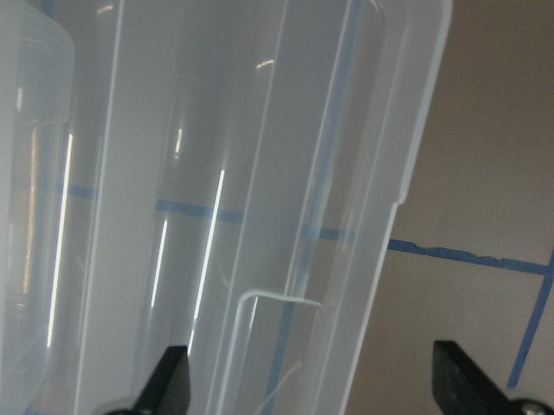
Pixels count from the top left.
1. i need the depth for the spot at x=261, y=391
A. 61.1 cm B. 25.8 cm C. 39.7 cm
C
2. How far is the spot at x=456, y=337 from where the picture was taken?
A. 65.9 cm B. 38.9 cm
B
3. If you stretched a string from the spot at x=144, y=117 straight to the spot at x=183, y=239, how long would it be?
A. 18.4 cm B. 11.2 cm
B
4. Camera-to-spot at x=445, y=219 range?
A. 36.3 cm B. 19.7 cm
A
5. Work out how far the spot at x=183, y=239 is from the camera's viewpoint.
A. 63.4 cm B. 36.2 cm
B
6. How far is the spot at x=138, y=354 from me, looking through this camera?
A. 38.6 cm B. 368.6 cm C. 81.8 cm D. 173.7 cm
A
